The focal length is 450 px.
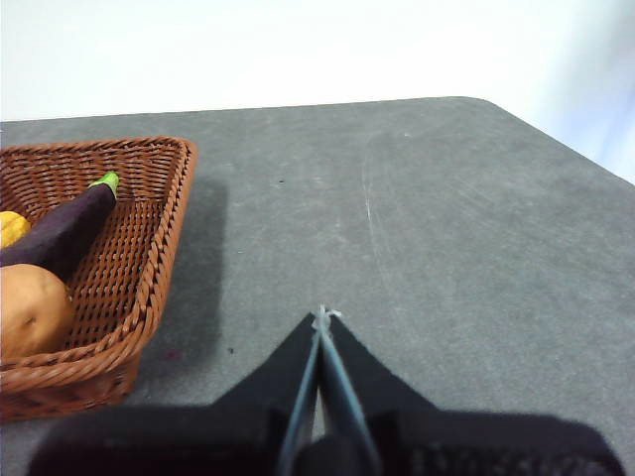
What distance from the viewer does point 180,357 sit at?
0.285 m

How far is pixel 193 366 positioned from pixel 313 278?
115 millimetres

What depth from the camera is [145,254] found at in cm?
36.5

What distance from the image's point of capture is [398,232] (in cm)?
41.4

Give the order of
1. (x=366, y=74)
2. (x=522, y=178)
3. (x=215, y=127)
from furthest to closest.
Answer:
(x=366, y=74), (x=215, y=127), (x=522, y=178)

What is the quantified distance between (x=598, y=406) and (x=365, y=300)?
156mm

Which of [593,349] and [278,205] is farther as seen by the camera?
[278,205]

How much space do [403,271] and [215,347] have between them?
6.24 inches

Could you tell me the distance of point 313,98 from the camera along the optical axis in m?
0.741

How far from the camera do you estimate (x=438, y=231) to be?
0.415 metres

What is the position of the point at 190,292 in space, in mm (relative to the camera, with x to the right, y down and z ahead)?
(-102, 42, 340)

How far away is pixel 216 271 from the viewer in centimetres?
36.3

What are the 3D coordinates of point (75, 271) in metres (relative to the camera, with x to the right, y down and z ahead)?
(-0.190, 0.026, 0.342)

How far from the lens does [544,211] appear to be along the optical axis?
0.446 m

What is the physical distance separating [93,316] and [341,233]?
0.211m

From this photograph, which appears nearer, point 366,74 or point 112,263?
point 112,263

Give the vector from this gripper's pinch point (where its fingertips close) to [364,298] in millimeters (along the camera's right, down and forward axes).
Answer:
(29, 21, 200)

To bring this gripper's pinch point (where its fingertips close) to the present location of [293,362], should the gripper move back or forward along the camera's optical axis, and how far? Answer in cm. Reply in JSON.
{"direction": "back", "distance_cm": 3.9}

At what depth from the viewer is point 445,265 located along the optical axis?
0.371 metres

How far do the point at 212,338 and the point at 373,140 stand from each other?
40.3 cm

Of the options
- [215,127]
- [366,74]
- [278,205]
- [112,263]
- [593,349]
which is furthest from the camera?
[366,74]

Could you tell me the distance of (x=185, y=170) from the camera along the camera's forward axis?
385mm

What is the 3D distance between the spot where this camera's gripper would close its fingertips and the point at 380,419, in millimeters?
69

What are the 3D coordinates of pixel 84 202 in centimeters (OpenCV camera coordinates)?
(-19.1, -2.7, 35.7)

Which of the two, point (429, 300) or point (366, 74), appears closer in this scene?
point (429, 300)

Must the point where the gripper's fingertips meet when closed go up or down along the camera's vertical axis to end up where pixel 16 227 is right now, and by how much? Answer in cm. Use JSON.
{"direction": "up", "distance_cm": 3.3}

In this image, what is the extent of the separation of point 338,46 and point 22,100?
1.586 ft
